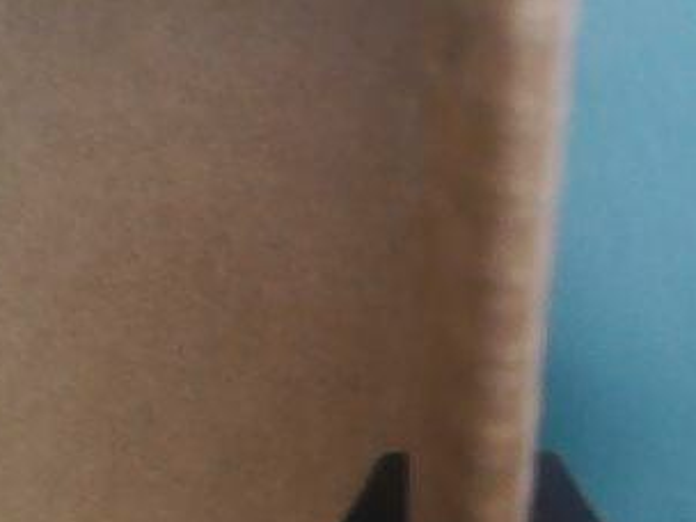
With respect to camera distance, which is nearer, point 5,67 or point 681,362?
point 5,67

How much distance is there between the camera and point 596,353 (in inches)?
9.03

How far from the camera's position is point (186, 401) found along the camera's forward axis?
18.4cm

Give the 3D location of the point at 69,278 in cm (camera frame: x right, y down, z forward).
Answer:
(-4.3, 0.3, 18.1)

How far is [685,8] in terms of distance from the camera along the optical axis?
22.6 cm

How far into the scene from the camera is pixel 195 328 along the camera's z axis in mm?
180

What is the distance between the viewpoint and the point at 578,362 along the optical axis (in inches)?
9.05

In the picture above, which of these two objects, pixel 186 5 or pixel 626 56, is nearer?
pixel 186 5

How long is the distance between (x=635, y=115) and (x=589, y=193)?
0.061ft

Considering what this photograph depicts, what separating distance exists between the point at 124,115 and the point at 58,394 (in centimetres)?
4.7

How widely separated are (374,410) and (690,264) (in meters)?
0.085

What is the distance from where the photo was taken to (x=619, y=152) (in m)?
0.228

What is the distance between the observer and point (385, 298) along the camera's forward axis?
0.569 ft

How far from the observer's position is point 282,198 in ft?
0.566

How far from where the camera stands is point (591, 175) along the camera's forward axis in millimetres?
229

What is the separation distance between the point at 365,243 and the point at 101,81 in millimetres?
46

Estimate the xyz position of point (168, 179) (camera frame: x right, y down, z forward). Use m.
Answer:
(-0.027, -0.012, 0.175)

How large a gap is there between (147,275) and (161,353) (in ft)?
0.042

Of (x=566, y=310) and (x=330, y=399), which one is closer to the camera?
(x=330, y=399)

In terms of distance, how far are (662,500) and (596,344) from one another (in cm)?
3.5

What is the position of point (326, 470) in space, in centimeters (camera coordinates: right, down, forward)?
(-0.3, 3.3, 18.2)
